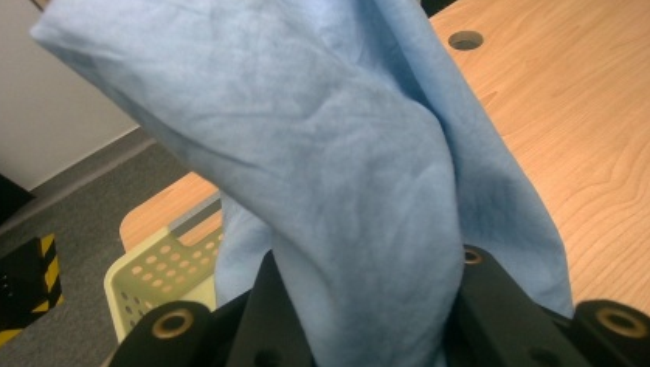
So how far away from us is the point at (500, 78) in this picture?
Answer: The point at (500, 78) sits about 0.442 m away.
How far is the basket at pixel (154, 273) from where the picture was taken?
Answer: 0.318 m.
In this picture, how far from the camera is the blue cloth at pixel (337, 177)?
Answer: I'd say 0.063 m.
